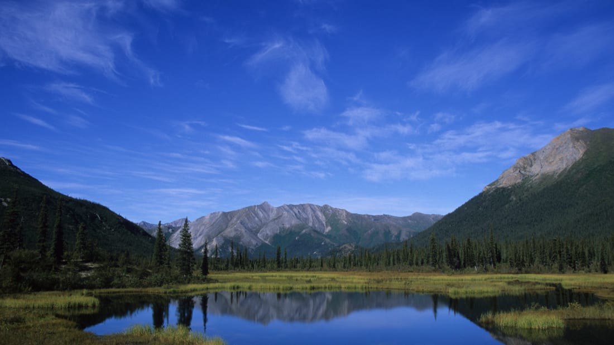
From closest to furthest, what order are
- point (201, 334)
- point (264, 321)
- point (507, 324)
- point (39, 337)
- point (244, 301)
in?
1. point (39, 337)
2. point (201, 334)
3. point (507, 324)
4. point (264, 321)
5. point (244, 301)

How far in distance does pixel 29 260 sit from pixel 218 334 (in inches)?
1730

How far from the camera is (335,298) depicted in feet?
231

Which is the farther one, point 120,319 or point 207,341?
point 120,319

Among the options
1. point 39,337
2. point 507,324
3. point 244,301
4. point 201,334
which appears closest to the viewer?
point 39,337

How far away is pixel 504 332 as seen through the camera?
39781 millimetres

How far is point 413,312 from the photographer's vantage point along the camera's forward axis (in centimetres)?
5478

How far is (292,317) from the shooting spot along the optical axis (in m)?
54.0

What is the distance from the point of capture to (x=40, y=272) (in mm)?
67500

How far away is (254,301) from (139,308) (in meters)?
19.9

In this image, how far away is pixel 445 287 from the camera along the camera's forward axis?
79312 mm

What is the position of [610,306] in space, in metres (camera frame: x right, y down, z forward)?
(34.60, 15.25, 47.00)

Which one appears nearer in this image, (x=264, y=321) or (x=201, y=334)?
(x=201, y=334)

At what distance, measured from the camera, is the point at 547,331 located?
3853 centimetres

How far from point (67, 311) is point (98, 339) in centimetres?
2102

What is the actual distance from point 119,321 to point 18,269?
27998mm

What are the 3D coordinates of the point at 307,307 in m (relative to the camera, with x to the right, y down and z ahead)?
(0.04, 20.36, 62.25)

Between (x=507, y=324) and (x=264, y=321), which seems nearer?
(x=507, y=324)

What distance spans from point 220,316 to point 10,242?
1890 inches

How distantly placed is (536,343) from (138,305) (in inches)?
1932

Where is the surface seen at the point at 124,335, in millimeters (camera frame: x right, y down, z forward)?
(-14929, 13334, 33656)

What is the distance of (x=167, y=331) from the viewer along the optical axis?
112 ft

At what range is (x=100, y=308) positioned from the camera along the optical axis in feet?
172
